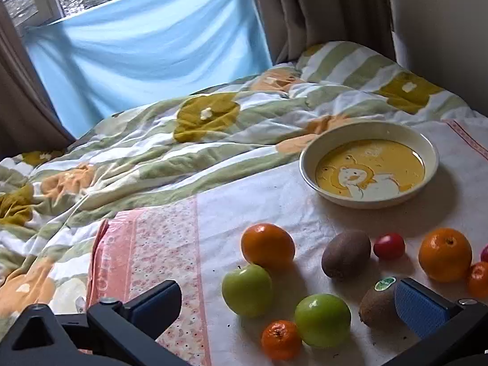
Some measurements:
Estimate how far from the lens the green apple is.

27.9 centimetres.

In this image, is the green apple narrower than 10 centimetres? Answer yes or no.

Yes.

